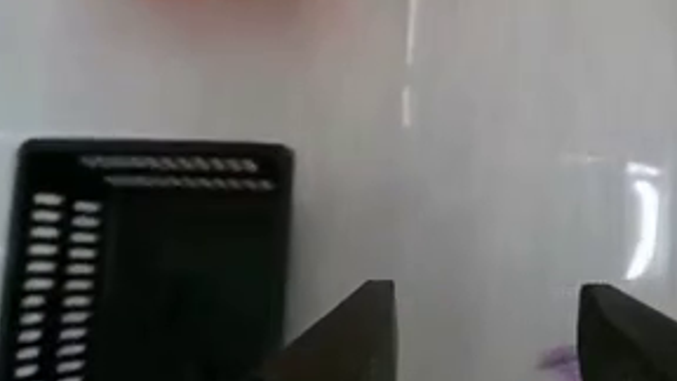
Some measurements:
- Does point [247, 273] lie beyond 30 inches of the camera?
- Nope.
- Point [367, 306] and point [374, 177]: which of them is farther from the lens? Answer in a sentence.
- For point [367, 306] versus point [374, 177], the deeper object is point [374, 177].
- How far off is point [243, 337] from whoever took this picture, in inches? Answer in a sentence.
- Relative to the camera, point [243, 337] sits at a depth of 13.4 inches.
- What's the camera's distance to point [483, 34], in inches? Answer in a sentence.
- Measured from the camera, point [483, 34] is 13.5 inches away.
